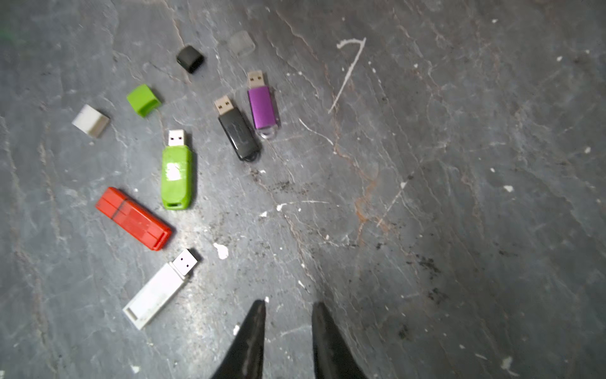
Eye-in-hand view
- more distant of the spot at pixel (313, 21) / the spot at pixel (446, 324): The spot at pixel (313, 21).
- the spot at pixel (299, 75) camera range: 0.176 meters.
- the spot at pixel (311, 276) distance from lens: 0.154 meters.
- viewer distance to the spot at pixel (236, 181): 0.163 meters.
- 3D distance between the spot at pixel (202, 225) and the spot at pixel (313, 21): 0.182 meters.
- the spot at pixel (392, 64) observed depth: 0.177 meters.
